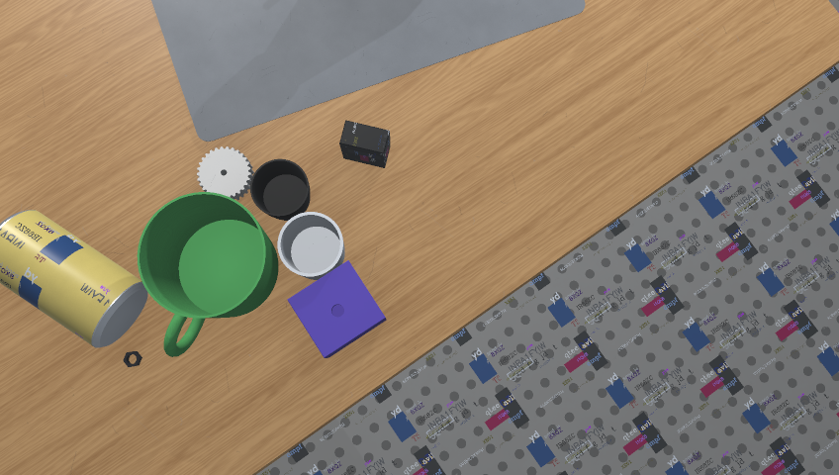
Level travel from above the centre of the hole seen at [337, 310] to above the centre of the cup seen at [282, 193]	11.7 centimetres
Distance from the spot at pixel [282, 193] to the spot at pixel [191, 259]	10.0 centimetres
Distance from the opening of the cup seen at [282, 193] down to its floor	3.8 centimetres
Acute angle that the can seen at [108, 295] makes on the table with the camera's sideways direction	33°
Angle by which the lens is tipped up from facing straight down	9°
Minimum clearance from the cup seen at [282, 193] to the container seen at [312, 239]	0.6 centimetres
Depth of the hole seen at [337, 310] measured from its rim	0.6 centimetres
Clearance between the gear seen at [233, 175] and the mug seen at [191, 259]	1.5 centimetres
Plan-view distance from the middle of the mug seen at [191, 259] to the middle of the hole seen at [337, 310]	11.0 centimetres
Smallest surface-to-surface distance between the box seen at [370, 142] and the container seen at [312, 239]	6.3 centimetres
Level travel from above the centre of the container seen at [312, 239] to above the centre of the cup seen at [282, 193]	5.8 centimetres
